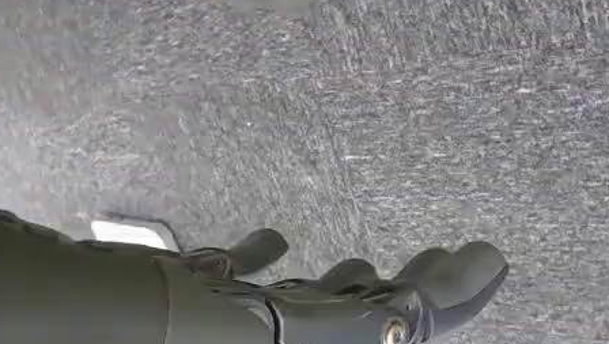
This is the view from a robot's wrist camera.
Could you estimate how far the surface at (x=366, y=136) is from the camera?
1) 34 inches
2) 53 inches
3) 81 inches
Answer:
1
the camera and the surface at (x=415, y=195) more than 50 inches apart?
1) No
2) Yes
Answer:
1
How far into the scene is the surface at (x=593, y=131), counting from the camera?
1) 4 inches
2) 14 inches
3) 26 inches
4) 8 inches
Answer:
3
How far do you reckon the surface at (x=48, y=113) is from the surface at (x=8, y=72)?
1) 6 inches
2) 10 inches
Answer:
1
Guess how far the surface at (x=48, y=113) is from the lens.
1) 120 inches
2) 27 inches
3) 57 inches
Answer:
3
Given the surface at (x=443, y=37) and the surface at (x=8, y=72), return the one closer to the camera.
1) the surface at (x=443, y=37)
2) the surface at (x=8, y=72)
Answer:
1
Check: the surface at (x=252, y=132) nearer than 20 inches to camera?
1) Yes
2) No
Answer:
2
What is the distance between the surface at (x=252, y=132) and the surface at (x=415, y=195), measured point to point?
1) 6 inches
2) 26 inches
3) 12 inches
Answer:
3
